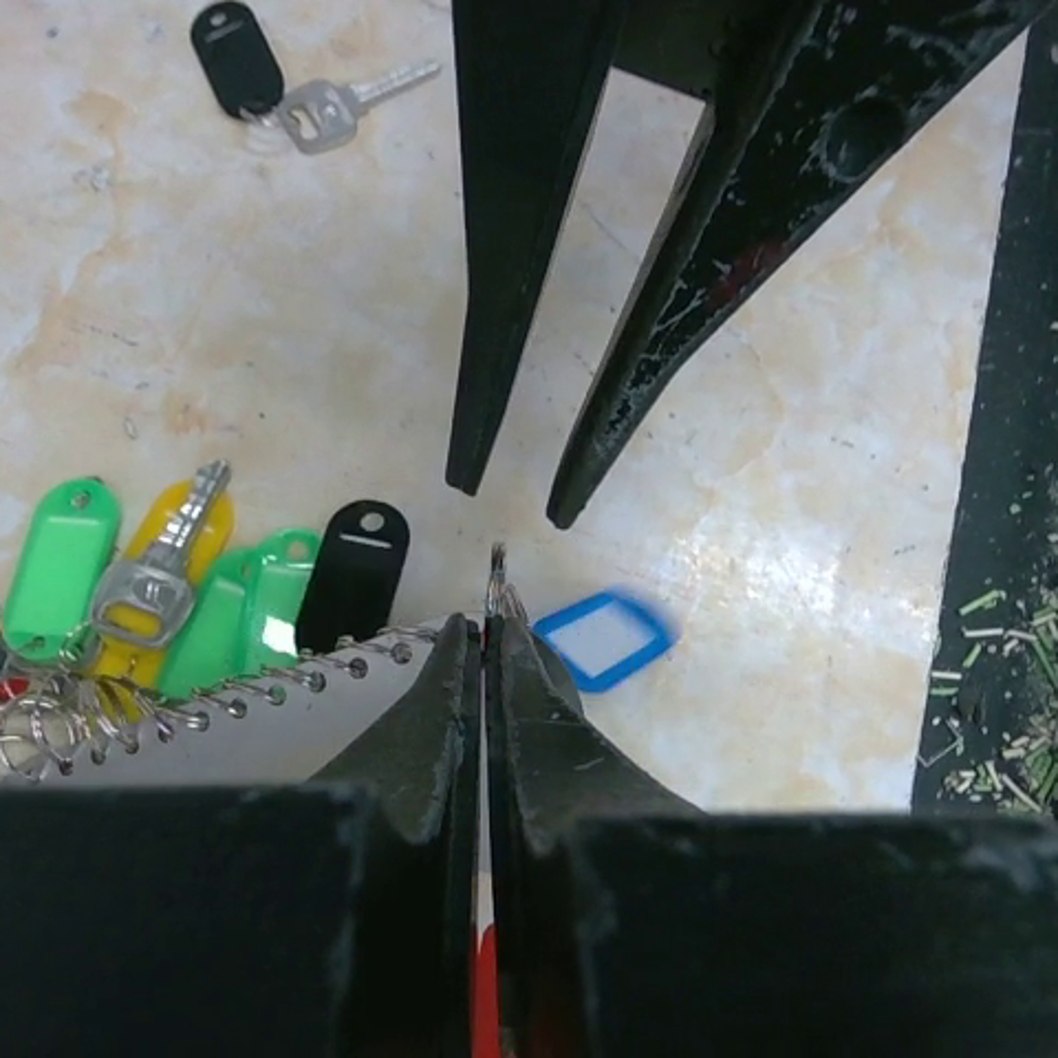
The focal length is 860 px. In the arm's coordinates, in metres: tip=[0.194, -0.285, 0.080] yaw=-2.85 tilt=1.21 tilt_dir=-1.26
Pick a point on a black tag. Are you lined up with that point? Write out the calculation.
Black tag: pixel (263, 67)
Spot straight below the gripper: (510, 699)
Error right in the image ≈ -0.075 m
Error up in the image ≈ 0.196 m
Image right, in the arm's axes = (cos(yaw), sin(yaw)) = (cos(-2.85), sin(-2.85)) = (-0.958, -0.287)
Image up, in the arm's axes = (-sin(yaw), cos(yaw)) = (0.287, -0.958)
Move = error right × image right + error up × image up = -0.075 × (-0.958, -0.287) + 0.196 × (0.287, -0.958) = (0.128, -0.166) m
Target = tip + move = (0.194, -0.285) + (0.128, -0.166) = (0.322, -0.451) m
Length of the move = √(0.128² + (-0.166)²) = 0.210 m
Lined up (within 0.02 m)? 0.210 ≥ 0.02, so no
